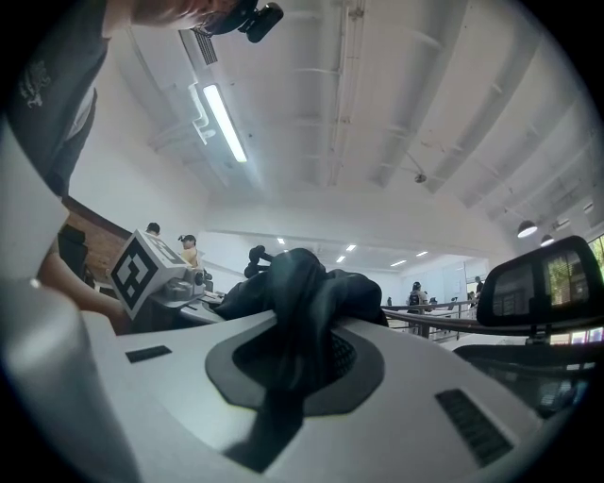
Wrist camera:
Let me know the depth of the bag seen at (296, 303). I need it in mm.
93 mm
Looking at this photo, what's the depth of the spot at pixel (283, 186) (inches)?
119.3 in
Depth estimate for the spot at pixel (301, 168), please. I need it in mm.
2661 mm
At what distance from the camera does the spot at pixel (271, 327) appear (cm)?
8.4 cm
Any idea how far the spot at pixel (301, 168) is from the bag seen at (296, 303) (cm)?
294.6 cm
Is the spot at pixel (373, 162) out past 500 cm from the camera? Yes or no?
No
